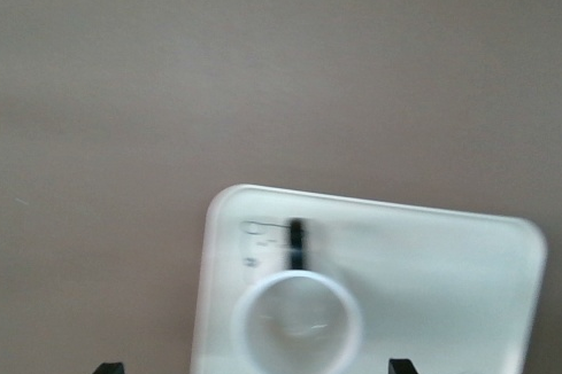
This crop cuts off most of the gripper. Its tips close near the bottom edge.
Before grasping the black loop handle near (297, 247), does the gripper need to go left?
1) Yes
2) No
2)
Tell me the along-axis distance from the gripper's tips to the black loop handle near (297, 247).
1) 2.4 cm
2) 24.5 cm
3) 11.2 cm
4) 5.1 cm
2)
